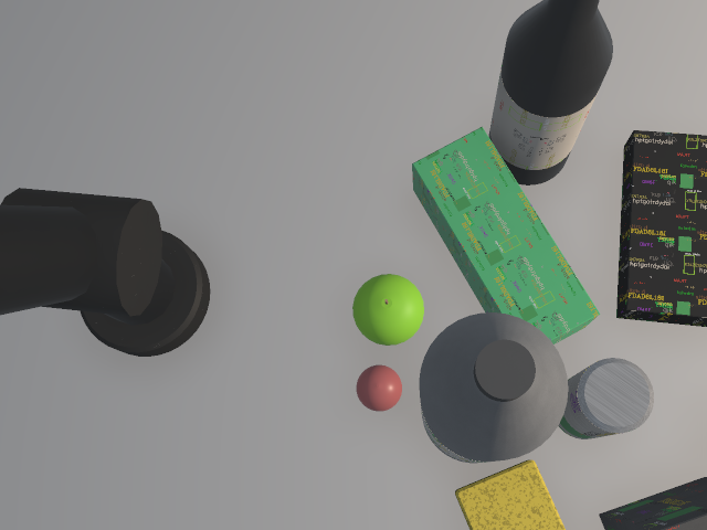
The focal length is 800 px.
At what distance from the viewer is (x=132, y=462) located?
2.362ft

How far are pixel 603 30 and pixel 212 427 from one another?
1.509 feet

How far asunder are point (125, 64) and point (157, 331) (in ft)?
0.95

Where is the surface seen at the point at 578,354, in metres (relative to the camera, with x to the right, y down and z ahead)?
(0.198, 0.079, 0.708)

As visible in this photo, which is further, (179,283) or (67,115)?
(67,115)

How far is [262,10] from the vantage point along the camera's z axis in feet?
2.69

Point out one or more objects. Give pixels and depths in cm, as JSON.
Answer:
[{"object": "can", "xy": [607, 400], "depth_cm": 56.7}, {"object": "bottle", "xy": [492, 389], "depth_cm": 40.2}, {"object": "ball", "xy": [379, 388], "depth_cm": 67.7}, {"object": "box", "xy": [499, 237], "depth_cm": 66.9}]

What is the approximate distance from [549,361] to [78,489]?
464 mm

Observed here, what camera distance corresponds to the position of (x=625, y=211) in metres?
0.71

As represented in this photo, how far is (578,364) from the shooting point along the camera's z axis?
2.316 ft

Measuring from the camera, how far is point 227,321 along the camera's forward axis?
74.4 centimetres

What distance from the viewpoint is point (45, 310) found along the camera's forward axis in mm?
762

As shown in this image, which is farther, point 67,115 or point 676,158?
point 67,115

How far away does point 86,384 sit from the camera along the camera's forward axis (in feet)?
2.43

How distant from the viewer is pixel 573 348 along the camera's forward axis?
710 mm

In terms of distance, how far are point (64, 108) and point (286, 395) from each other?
1.219ft

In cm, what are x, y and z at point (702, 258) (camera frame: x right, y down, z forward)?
(29.5, -0.5, 68.0)

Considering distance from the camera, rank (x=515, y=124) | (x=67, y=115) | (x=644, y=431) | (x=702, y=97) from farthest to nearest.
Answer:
(x=67, y=115) > (x=702, y=97) > (x=644, y=431) > (x=515, y=124)
